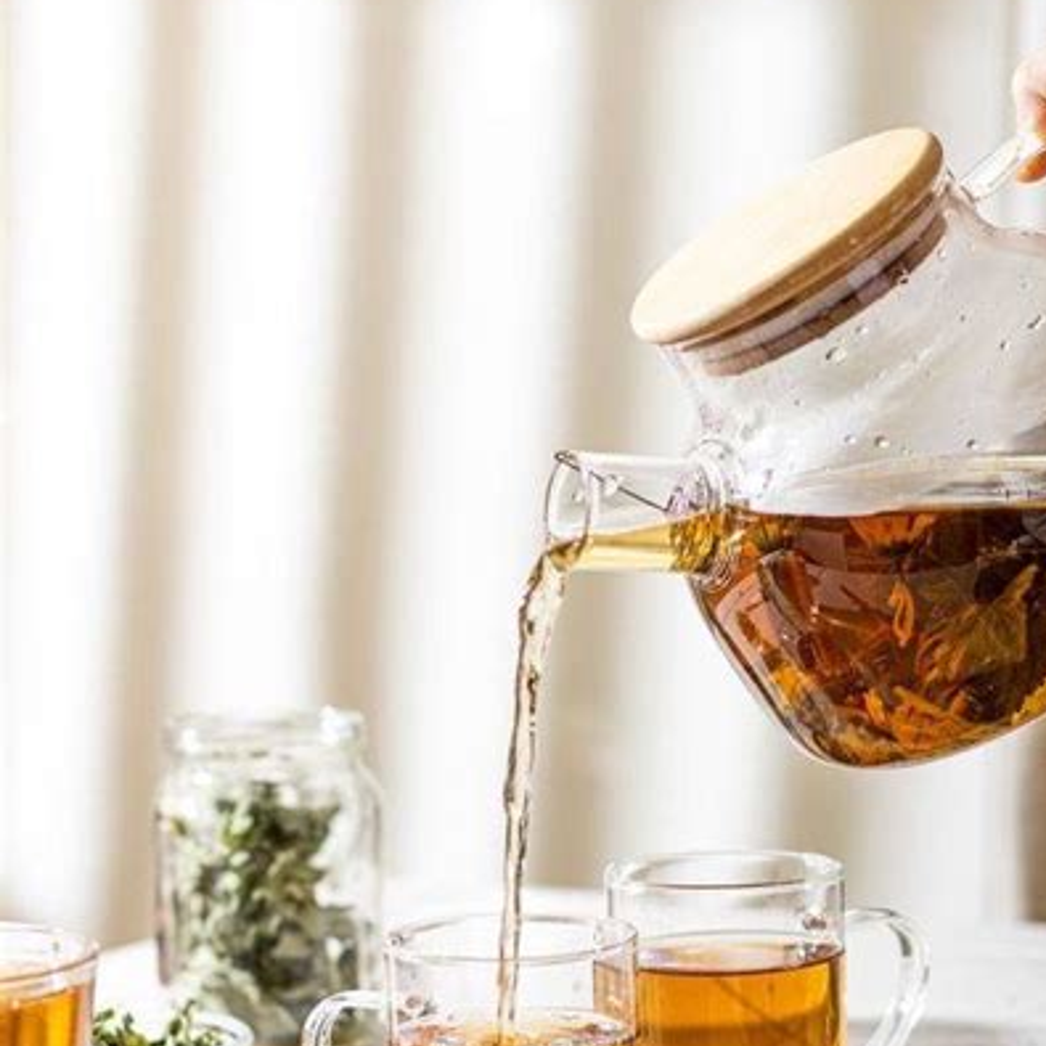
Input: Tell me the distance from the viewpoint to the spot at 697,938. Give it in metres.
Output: 1.336m
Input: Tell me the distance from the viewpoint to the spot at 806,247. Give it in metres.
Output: 1.210m
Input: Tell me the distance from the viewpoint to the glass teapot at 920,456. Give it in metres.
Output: 1.262m
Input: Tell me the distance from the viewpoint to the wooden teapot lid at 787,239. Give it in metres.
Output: 1.228m
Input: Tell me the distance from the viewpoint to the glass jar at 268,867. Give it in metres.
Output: 1.547m
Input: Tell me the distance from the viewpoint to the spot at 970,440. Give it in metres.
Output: 1.265m
